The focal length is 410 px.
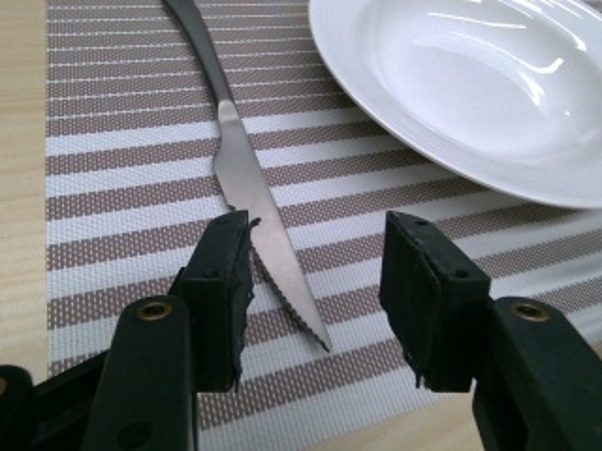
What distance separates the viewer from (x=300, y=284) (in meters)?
0.16

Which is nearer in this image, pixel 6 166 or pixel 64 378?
pixel 64 378

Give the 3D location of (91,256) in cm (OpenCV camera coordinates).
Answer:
(-8.1, 1.2, 15.5)

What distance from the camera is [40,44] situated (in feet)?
0.69

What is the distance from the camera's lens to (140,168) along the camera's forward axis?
0.18 metres

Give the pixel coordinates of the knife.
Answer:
[256,192]

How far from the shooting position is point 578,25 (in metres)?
0.27

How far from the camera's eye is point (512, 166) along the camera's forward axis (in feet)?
0.62

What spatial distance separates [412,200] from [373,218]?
25 millimetres

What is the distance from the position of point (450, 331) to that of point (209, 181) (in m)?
0.14

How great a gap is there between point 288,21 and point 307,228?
15.7cm

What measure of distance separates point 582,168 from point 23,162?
0.26 m

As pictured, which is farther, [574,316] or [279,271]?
[574,316]

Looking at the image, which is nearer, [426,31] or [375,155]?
[375,155]

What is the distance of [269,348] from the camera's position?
0.494ft

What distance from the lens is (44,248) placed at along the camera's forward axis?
15.3 centimetres

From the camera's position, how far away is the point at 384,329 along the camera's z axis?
16.4 centimetres

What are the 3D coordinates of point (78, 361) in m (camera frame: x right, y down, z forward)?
(-0.076, 0.046, 0.135)
